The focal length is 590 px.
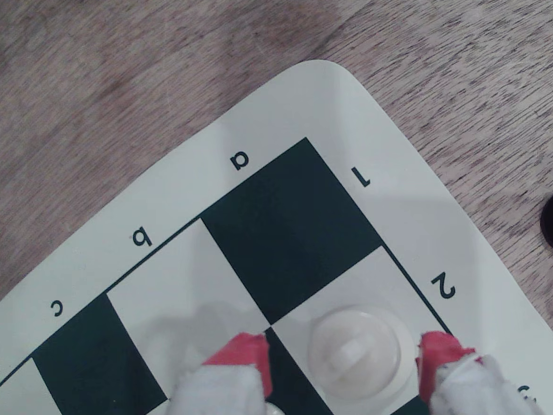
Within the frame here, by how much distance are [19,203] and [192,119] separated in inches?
2.80

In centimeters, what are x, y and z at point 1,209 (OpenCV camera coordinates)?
(-10.2, -0.1, 18.5)

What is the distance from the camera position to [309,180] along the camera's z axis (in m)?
0.16

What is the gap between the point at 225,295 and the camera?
15.9cm

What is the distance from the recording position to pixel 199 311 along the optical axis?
0.523ft

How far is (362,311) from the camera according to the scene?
5.87 inches

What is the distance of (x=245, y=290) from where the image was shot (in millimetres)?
158

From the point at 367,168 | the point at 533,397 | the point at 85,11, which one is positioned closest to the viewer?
the point at 533,397

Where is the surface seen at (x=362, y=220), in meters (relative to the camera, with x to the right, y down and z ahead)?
(0.023, 0.003, 0.156)

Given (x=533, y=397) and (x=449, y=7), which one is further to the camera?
(x=449, y=7)

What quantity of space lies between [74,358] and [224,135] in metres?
0.08

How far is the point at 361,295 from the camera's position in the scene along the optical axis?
151 millimetres

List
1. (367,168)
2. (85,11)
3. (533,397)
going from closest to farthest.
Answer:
(533,397) < (367,168) < (85,11)

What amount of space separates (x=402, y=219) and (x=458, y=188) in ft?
0.06

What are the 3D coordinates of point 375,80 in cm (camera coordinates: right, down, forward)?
(2.8, -3.8, 16.7)

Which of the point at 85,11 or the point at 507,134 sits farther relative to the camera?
the point at 85,11

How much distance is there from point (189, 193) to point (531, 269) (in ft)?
0.32

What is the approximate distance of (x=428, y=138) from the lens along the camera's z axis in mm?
159

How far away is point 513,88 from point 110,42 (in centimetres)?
13.6

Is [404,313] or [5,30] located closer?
[404,313]

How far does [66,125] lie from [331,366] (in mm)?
119

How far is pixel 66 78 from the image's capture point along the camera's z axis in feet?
0.63

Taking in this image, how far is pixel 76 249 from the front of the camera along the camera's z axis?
6.80 inches
